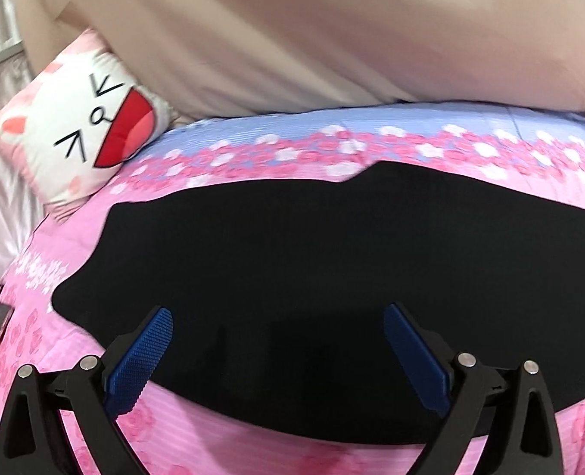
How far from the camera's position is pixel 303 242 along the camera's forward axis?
0.673 feet

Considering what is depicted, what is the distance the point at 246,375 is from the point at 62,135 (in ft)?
1.69

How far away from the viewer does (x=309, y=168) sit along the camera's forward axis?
309 millimetres

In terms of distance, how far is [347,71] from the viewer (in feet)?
1.13

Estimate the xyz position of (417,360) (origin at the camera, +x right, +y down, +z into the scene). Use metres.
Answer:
(0.046, 0.045, 0.082)

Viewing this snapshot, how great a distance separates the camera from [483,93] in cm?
29.8

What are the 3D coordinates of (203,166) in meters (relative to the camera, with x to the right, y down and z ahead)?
(-0.133, -0.108, 0.376)

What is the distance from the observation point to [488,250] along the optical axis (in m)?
0.16

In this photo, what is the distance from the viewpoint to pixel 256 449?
11.4cm

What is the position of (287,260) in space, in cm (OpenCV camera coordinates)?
(-0.3, 1.7, 19.8)

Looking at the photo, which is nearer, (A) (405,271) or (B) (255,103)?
(A) (405,271)

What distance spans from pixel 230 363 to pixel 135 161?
0.50m

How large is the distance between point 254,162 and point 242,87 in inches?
7.06

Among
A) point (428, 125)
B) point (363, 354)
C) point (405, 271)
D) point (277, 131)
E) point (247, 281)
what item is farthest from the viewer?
point (277, 131)

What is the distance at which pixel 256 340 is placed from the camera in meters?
0.16

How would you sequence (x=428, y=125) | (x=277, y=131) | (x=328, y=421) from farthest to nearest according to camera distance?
1. (x=277, y=131)
2. (x=428, y=125)
3. (x=328, y=421)

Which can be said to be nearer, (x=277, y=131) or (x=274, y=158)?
(x=274, y=158)

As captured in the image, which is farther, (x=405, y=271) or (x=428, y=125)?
(x=428, y=125)

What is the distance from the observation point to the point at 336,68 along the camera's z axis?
1.127ft

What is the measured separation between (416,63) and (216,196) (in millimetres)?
330

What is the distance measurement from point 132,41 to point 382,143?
0.50 metres

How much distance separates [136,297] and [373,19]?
1.348 feet

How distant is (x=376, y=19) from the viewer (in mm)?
240
